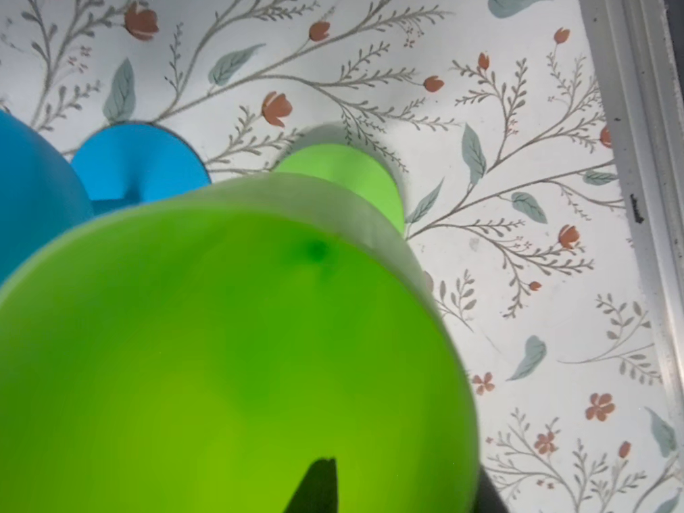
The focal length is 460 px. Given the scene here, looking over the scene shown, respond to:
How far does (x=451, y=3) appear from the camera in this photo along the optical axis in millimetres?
216

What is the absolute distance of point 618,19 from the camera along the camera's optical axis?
23.0 cm

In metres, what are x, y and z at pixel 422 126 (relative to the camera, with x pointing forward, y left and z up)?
(0.227, -0.042, 0.063)

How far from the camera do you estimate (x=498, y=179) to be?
0.751ft

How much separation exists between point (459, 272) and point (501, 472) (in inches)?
4.42

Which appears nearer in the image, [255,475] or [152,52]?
[255,475]

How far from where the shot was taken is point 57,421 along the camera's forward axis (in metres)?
0.090

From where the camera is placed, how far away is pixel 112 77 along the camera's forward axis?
0.234m

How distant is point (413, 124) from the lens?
22.7 centimetres

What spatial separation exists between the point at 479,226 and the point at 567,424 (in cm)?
11.8

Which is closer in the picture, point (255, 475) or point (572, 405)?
point (255, 475)

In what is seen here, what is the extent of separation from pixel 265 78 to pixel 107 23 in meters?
0.078

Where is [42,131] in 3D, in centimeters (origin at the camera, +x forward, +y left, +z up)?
(24.2, 14.6, 5.9)

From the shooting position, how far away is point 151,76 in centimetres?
23.3

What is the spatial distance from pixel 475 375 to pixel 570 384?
0.054 metres

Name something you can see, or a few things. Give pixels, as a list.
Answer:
- green wine glass [206,407]

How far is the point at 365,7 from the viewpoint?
8.64 inches

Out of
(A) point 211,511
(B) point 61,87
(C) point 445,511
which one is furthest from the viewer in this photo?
(B) point 61,87
